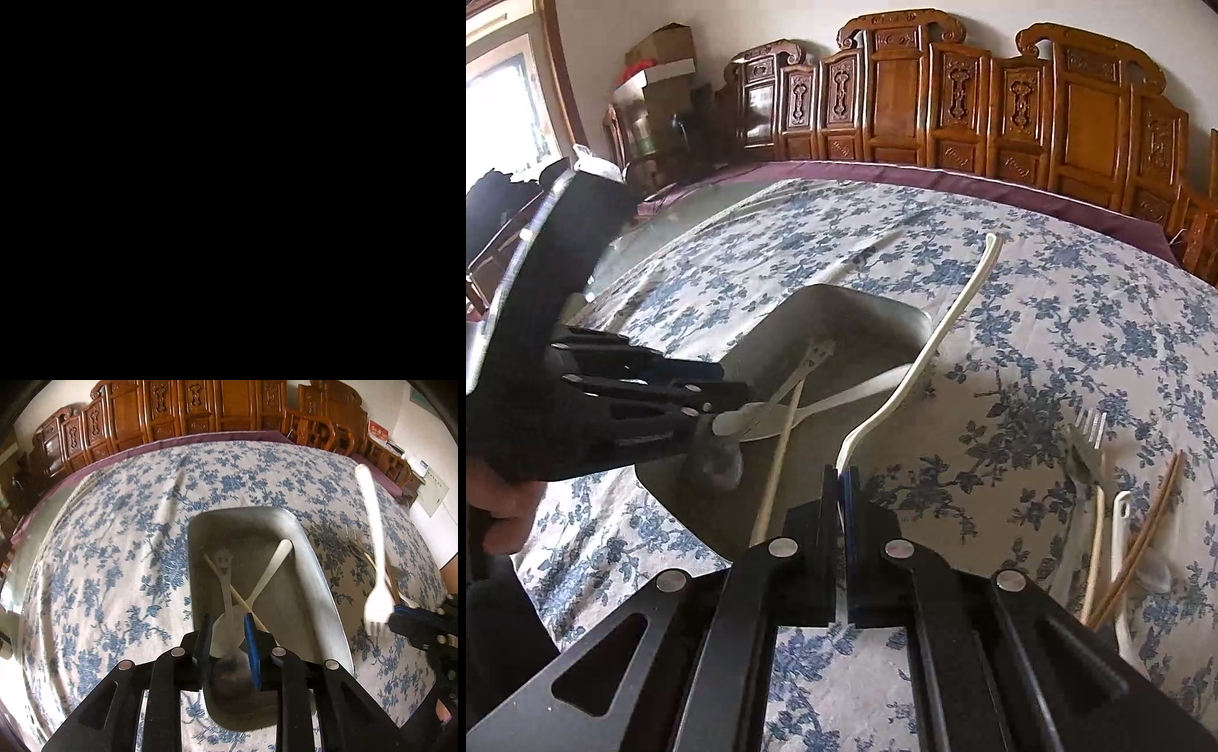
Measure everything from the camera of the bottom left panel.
<question>What's the depth to the metal spoon seen at (226, 580)?</question>
<answer>The depth is 188 millimetres.</answer>
<question>I'm trying to tell which is farther from the camera, the white spoon seen at (268, 571) or the tray seen at (323, 580).</question>
<answer>The farther one is the white spoon.</answer>
<question>The chopstick seen at (237, 597) nearer to the lens than pixel (182, 681)? Yes or no?</question>
<answer>No.</answer>
<question>How far is pixel (207, 600) from me, looking through this camera?</question>
<answer>I'd say 188 millimetres.</answer>
<question>Is pixel (318, 523) nearer to the point the photo was taken from than pixel (144, 565)? Yes or no?</question>
<answer>No.</answer>
